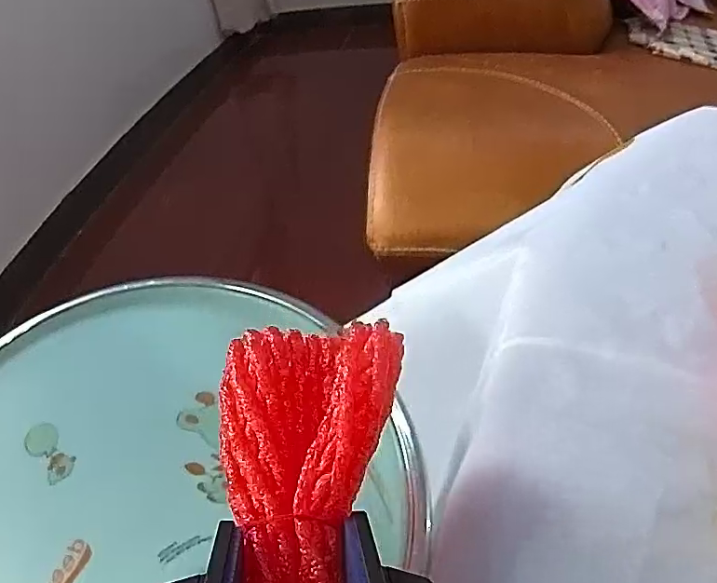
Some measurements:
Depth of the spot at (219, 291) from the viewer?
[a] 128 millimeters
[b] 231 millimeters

[b]

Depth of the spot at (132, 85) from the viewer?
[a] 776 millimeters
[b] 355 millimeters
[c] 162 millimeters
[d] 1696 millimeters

[d]

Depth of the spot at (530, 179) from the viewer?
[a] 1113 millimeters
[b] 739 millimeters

[b]

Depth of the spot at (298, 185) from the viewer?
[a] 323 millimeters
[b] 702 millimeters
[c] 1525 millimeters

[c]

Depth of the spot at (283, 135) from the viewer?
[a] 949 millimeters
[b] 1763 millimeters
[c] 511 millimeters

[b]

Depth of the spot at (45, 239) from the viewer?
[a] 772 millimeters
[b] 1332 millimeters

[b]

